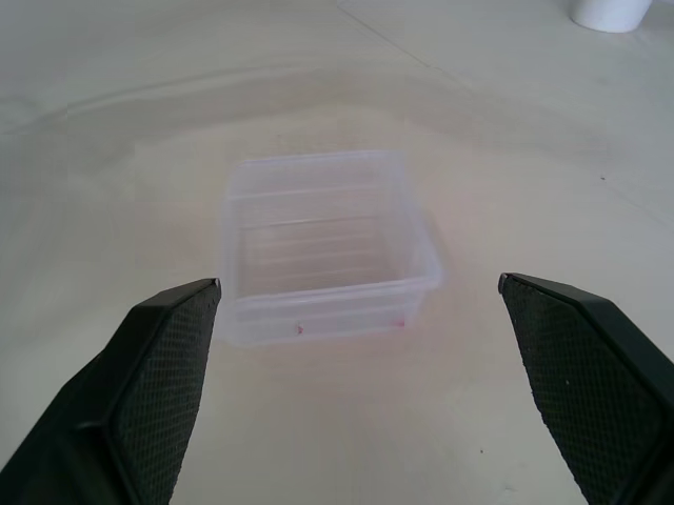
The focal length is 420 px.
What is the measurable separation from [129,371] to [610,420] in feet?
0.243

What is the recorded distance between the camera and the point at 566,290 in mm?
82

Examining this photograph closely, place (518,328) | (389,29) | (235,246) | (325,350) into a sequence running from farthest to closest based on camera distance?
(389,29), (235,246), (325,350), (518,328)

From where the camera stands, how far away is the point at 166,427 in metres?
0.069

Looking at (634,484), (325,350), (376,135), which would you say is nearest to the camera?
(634,484)

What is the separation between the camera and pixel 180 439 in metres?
0.075

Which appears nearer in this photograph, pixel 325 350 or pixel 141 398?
pixel 141 398

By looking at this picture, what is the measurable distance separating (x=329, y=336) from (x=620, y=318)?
142 mm

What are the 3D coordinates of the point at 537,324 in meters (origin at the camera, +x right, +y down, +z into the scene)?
(0.043, 0.016, 0.086)

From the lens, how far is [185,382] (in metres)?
0.078

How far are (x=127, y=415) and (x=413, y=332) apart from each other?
157mm

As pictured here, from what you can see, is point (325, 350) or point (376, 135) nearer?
point (325, 350)

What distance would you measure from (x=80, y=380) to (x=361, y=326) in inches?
6.01

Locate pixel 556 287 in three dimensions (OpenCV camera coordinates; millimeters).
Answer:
(46, 8, 84)

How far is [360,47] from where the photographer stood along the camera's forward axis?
436 mm

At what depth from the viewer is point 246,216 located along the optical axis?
0.261m

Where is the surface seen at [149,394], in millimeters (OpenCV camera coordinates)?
(-28, 22, 63)

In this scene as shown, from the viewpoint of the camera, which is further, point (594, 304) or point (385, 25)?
point (385, 25)

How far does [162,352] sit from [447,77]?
40.0 centimetres

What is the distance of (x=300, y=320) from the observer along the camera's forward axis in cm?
19.5

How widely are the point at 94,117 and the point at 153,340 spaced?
343 millimetres

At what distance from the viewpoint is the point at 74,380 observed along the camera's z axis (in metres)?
0.059

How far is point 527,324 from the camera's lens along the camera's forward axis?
0.297ft
